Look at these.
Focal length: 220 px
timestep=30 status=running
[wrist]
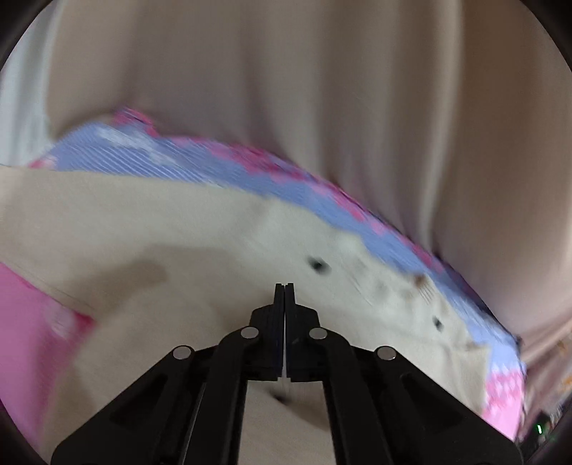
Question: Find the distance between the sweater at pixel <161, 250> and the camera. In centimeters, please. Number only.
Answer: 18.7

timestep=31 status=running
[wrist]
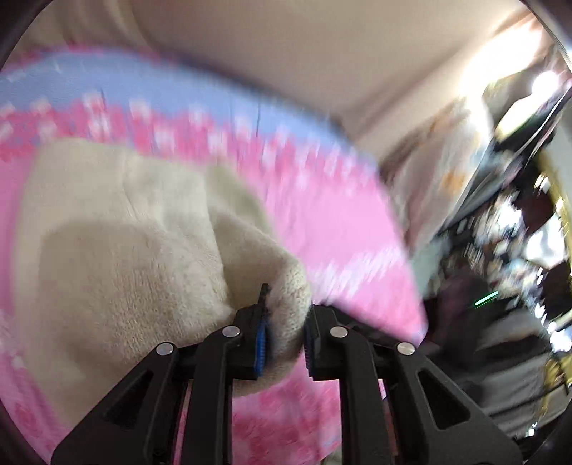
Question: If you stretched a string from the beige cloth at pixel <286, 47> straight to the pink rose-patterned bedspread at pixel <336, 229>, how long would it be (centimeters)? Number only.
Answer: 37.5

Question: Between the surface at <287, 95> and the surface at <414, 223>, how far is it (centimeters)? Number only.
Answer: 57.0

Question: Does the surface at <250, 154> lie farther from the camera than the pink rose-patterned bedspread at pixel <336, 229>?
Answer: nope

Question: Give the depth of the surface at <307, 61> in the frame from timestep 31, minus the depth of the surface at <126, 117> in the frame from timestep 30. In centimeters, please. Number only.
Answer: 5.7

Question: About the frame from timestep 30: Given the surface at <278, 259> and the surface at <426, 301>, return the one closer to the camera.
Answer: surface at <278, 259>

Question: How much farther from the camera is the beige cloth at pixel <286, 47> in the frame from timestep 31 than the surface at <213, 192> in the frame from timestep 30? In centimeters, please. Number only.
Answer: 5.5

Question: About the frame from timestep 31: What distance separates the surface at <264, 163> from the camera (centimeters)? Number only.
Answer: 36.2

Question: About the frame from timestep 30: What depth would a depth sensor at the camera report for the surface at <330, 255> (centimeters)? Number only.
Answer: 26.4

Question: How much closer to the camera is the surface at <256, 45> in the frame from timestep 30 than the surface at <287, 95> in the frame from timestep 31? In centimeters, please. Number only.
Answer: 24.4

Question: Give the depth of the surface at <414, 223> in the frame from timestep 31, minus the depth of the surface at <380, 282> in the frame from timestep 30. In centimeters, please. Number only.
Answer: 39.6

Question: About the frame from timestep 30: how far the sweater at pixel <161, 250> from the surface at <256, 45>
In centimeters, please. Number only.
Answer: 27.9

